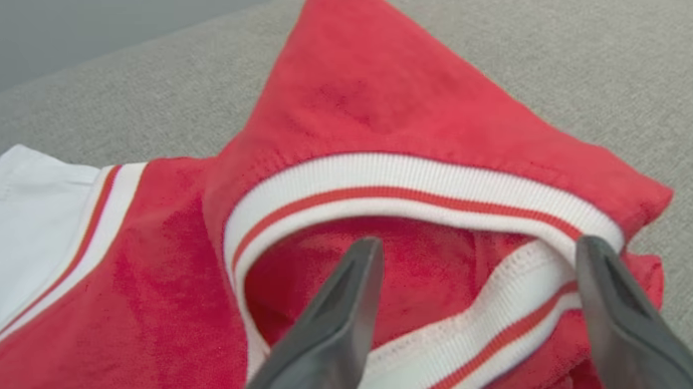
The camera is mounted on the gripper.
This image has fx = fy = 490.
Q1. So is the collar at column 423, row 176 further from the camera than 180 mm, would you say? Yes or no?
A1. No

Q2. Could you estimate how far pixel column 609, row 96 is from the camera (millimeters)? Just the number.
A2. 259

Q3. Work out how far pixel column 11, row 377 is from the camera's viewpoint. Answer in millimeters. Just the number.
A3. 166

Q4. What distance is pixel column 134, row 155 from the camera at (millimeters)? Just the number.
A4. 245

